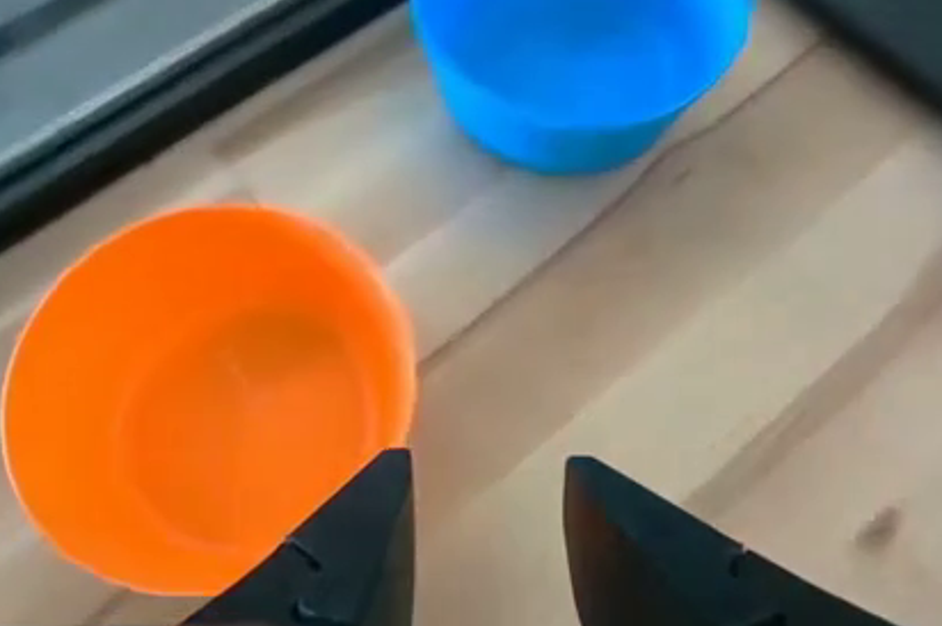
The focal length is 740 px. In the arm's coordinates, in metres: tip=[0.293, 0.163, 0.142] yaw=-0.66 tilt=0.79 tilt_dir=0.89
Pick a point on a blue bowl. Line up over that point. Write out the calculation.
Blue bowl: at (584, 33)
Spot straight below the gripper: (454, 603)
Gap right in the image ~ 0.057 m
Gap up in the image ~ 0.229 m
Image right, in the arm's axes = (cos(yaw), sin(yaw)) = (cos(-0.66), sin(-0.66)) = (0.790, -0.613)
Image up, in the arm's axes = (-sin(yaw), cos(yaw)) = (0.613, 0.790)
Move = gap right * image right + gap up * image up = 0.057 * (0.790, -0.613) + 0.229 * (0.613, 0.790) = (0.185, 0.146) m
Goal = tip + move = (0.293, 0.163) + (0.185, 0.146) = (0.478, 0.309) m
Distance to move = sqrt(0.185**2 + 0.146**2) = 0.236 m
Lined up to begin with (within 0.02 m)? 0.236 >= 0.02, so no
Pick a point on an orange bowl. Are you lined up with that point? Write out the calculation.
Orange bowl: at (211, 391)
Spot straight below the gripper: (454, 603)
Gap right in the image ~ -0.085 m
Gap up in the image ~ 0.070 m
Image right, in the arm's axes = (cos(yaw), sin(yaw)) = (cos(-0.66), sin(-0.66)) = (0.790, -0.613)
Image up, in the arm's axes = (-sin(yaw), cos(yaw)) = (0.613, 0.790)
Move = gap right * image right + gap up * image up = -0.085 * (0.790, -0.613) + 0.070 * (0.613, 0.790) = (-0.024, 0.107) m
Goal = tip + move = (0.293, 0.163) + (-0.024, 0.107) = (0.269, 0.270) m
Distance to move = sqrt((-0.024)**2 + 0.107**2) = 0.110 m
Lined up (within 0.02 m)? 0.110 >= 0.02, so no
